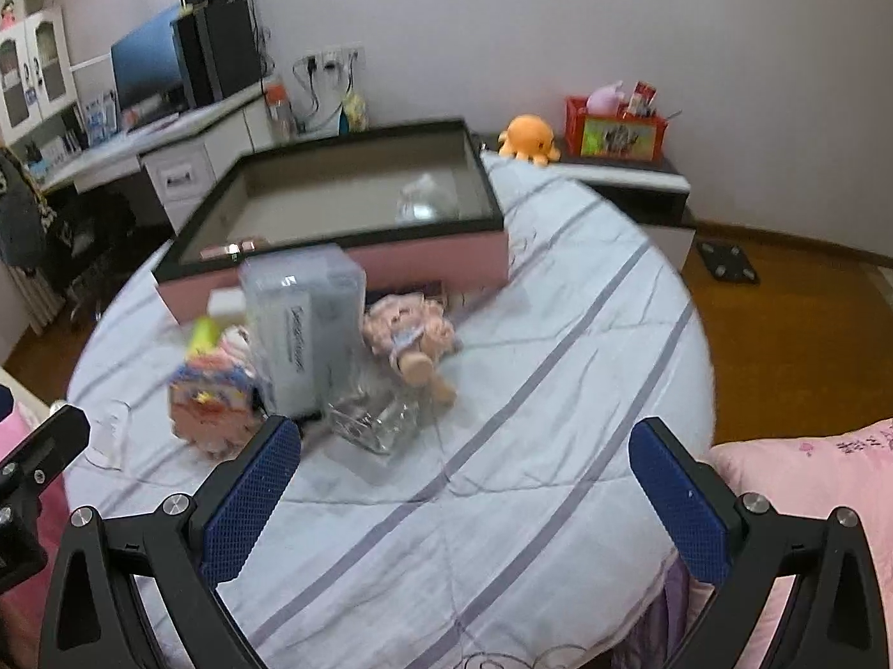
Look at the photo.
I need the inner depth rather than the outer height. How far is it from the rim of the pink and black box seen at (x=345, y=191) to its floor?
0.052 meters.
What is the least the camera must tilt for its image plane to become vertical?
48°.
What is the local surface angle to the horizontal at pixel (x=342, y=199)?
1°.
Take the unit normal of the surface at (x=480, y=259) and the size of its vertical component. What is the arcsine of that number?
3°.
